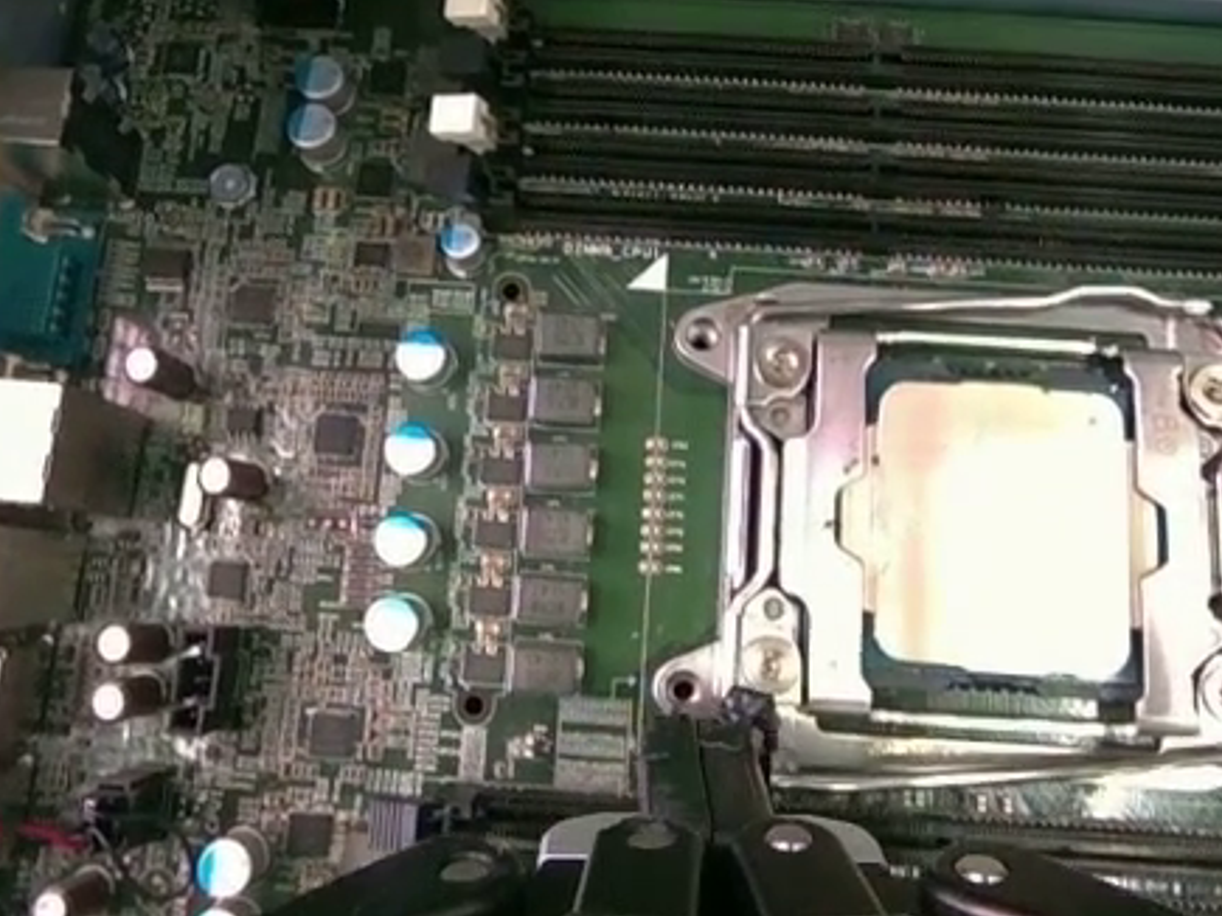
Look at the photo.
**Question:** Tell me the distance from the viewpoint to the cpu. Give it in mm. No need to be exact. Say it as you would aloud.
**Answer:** One hundred seventy-one millimetres

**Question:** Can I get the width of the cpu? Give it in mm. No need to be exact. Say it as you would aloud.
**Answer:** Forty-five millimetres

